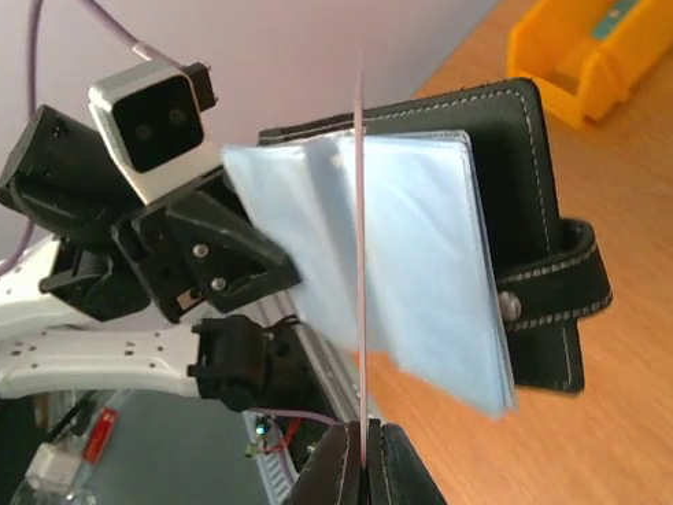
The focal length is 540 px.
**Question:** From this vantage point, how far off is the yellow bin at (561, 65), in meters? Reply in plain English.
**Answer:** Relative to the camera, the yellow bin at (561, 65) sits at a depth of 0.597 meters.

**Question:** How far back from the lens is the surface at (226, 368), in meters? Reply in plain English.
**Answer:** From the viewpoint of this photo, the surface at (226, 368) is 0.543 meters away.

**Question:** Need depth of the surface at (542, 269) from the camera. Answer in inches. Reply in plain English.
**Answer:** The distance from the camera to the surface at (542, 269) is 5.8 inches.

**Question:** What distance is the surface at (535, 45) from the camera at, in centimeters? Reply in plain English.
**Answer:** The surface at (535, 45) lies at roughly 57.8 centimeters from the camera.

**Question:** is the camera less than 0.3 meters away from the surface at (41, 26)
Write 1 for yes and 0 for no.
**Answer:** 0

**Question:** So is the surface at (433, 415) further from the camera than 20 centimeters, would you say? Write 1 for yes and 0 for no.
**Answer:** 1

